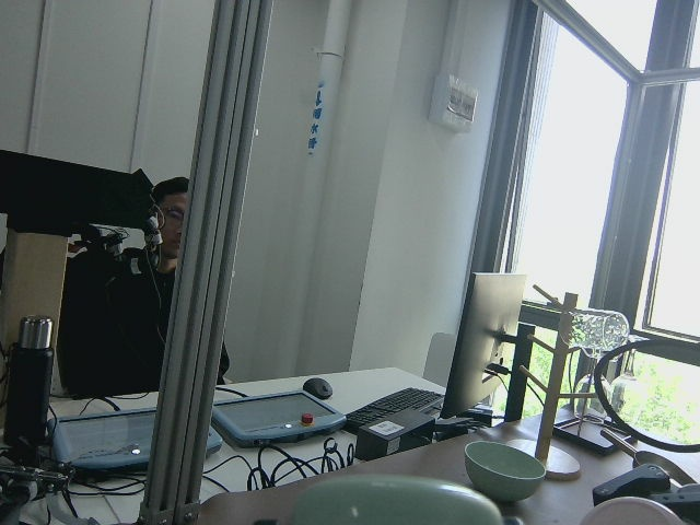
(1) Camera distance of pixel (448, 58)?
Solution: around 285.9 centimeters
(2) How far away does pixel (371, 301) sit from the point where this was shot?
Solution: around 278.4 centimeters
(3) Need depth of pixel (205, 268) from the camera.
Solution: around 60.0 centimeters
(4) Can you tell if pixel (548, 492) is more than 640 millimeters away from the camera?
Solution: yes
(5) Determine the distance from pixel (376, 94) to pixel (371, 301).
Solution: around 111.5 centimeters
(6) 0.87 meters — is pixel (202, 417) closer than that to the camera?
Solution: yes
